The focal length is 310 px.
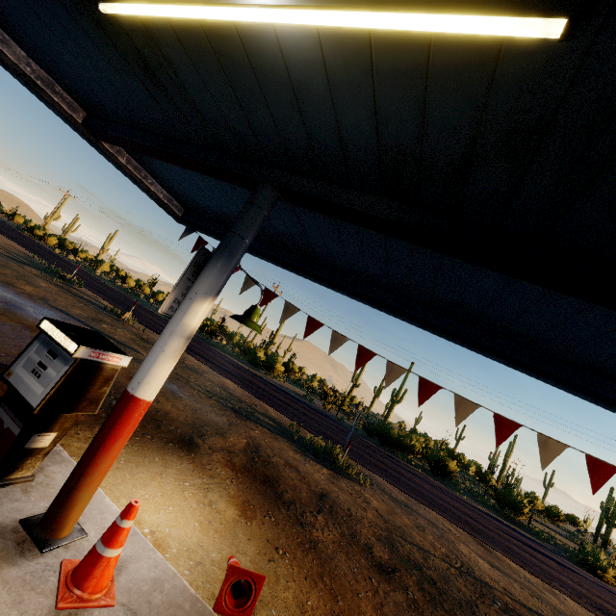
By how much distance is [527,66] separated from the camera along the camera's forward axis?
1.44 metres

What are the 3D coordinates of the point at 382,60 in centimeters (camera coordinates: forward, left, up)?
(175, -42, 141)

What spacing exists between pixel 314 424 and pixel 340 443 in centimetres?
156

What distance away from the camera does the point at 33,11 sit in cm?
304

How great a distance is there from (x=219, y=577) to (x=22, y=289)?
12.6 meters

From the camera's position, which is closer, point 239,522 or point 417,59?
point 417,59

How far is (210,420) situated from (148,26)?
7810mm

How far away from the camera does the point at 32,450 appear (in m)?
3.06

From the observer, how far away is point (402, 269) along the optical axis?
159 inches

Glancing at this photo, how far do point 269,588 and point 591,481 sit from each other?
400cm

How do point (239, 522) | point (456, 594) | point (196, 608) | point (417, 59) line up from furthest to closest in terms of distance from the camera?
point (456, 594)
point (239, 522)
point (196, 608)
point (417, 59)

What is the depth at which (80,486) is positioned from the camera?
276 cm

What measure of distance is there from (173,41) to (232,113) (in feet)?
2.09

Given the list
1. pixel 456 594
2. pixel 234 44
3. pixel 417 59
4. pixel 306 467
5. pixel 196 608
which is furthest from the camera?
pixel 306 467

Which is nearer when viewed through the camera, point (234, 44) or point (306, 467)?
point (234, 44)

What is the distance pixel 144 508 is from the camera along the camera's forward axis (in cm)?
395

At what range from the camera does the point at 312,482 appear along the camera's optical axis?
756 centimetres

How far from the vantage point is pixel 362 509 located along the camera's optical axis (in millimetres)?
7586

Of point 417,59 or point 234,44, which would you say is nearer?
point 417,59

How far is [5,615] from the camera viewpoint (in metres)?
2.06

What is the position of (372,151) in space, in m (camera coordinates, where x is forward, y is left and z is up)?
(2.42, -0.51, 1.23)

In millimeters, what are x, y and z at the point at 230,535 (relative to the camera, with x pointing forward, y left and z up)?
(4309, 1084, -3184)

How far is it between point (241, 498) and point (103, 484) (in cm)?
221
